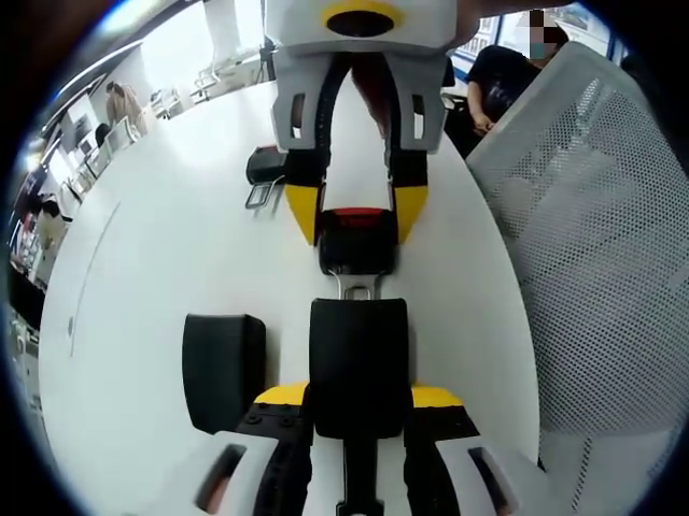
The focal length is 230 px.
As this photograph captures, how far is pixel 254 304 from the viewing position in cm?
13.8

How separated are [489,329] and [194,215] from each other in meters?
0.266

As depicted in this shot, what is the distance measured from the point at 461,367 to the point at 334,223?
120 millimetres

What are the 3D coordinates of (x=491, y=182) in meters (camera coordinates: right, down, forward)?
(0.143, -0.097, 0.195)

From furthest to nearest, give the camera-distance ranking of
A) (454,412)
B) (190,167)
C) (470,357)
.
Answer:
(190,167) → (470,357) → (454,412)

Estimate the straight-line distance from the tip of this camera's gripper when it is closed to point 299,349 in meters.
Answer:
0.040

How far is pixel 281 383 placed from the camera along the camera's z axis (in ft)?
0.382

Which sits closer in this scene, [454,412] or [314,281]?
[454,412]

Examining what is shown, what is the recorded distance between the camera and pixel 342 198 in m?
0.177

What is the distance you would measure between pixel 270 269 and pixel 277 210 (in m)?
0.055

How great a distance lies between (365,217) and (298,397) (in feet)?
0.360

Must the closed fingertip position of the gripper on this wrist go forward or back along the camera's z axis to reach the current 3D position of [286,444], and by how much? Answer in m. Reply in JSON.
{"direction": "back", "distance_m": 0.060}

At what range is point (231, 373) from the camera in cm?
9.5

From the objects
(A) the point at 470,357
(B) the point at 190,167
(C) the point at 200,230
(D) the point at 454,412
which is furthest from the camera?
(B) the point at 190,167

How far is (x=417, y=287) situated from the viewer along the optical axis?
0.470 ft

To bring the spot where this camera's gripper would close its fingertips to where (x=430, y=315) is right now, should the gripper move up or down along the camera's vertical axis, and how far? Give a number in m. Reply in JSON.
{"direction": "up", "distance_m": 0.033}

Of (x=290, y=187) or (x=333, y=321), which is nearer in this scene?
(x=333, y=321)

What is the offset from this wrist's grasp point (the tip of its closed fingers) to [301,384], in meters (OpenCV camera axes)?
(-0.028, -0.007, -0.020)

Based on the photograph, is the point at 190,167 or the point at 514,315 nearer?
the point at 514,315

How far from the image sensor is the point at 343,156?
0.672ft

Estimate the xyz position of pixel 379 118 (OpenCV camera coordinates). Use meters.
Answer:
(0.016, -0.105, 0.127)

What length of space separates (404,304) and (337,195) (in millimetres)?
115

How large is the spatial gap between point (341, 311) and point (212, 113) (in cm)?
52.6

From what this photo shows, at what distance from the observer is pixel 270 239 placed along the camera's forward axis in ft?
0.525

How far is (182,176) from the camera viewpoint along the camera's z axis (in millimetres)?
209

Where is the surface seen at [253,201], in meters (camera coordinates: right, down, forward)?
(-0.089, -0.063, 0.177)

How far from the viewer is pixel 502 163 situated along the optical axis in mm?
180
